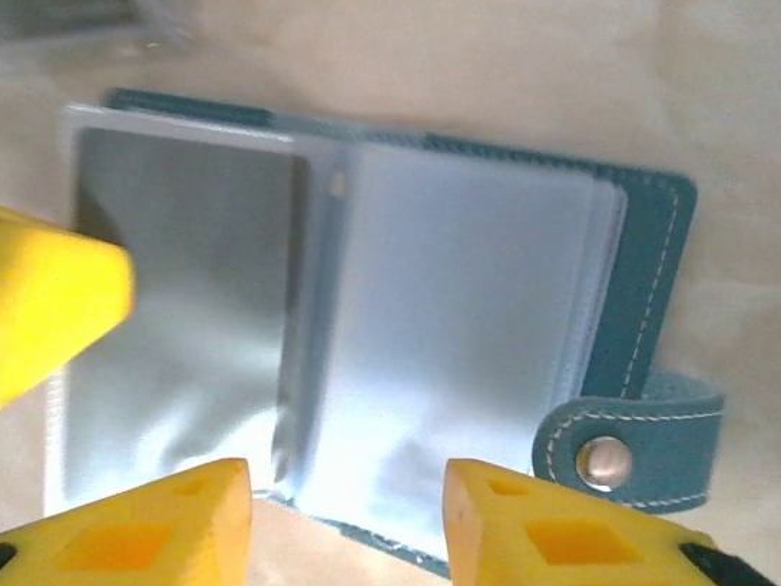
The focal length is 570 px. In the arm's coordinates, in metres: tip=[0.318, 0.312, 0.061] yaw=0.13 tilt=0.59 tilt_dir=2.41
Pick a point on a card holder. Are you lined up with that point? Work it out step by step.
Card holder: at (371, 357)
Going straight down, the gripper lands at: (418, 424)
Gap right in the picture ≈ -0.011 m
Gap up in the picture ≈ 0.015 m
Picture right, in the arm's axes = (cos(yaw), sin(yaw)) = (cos(0.13), sin(0.13)) = (0.992, 0.130)
Picture up, in the arm's axes = (-sin(yaw), cos(yaw)) = (-0.130, 0.992)
Move = gap right × picture right + gap up × picture up = -0.011 × (0.992, 0.130) + 0.015 × (-0.130, 0.992) = (-0.013, 0.013) m
Goal = tip + move = (0.318, 0.312) + (-0.013, 0.013) = (0.305, 0.325) m
Length of the move = √((-0.013)² + 0.013²) = 0.018 m
Lined up (within 0.02 m)? 0.018 < 0.02, so yes
